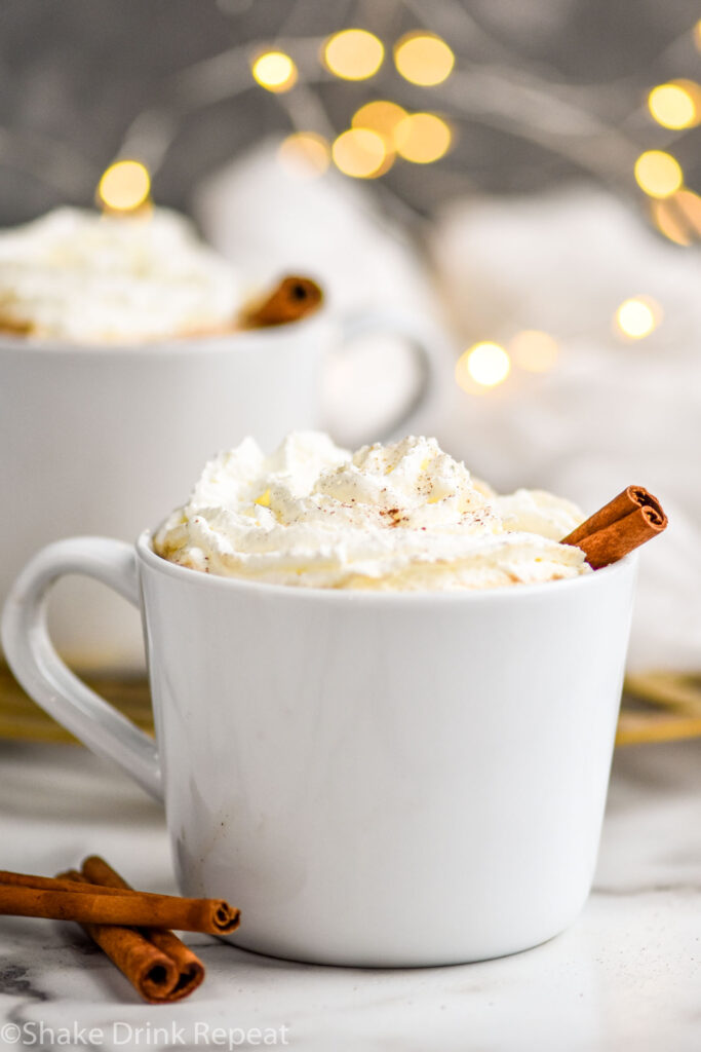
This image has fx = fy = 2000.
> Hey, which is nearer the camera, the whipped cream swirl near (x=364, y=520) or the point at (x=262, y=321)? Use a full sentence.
Of the whipped cream swirl near (x=364, y=520) and the point at (x=262, y=321), the lower depth value goes to the whipped cream swirl near (x=364, y=520).
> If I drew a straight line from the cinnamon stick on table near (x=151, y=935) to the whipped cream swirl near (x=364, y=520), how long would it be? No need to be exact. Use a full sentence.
The cinnamon stick on table near (x=151, y=935) and the whipped cream swirl near (x=364, y=520) sit about 0.08 m from each other.
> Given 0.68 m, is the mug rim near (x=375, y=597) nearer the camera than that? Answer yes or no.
Yes
